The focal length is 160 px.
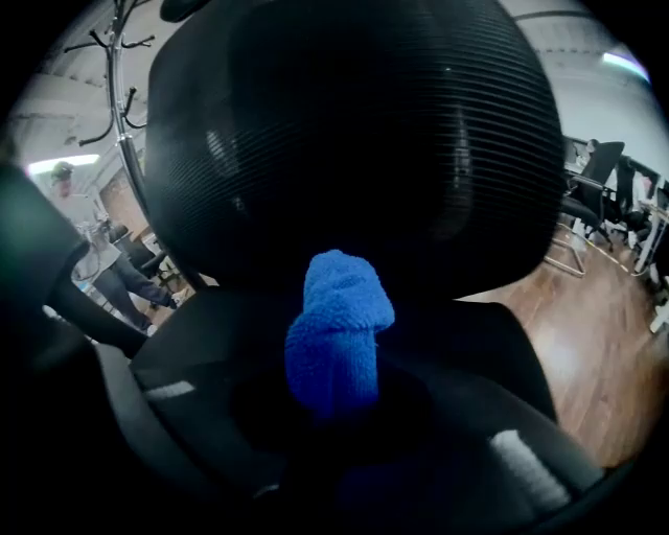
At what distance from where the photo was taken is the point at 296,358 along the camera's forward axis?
6.7 centimetres

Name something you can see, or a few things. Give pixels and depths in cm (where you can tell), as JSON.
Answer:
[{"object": "chair seat", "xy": [491, 341]}, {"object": "cloth", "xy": [338, 329], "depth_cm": 6.7}]

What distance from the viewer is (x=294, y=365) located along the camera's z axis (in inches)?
2.63
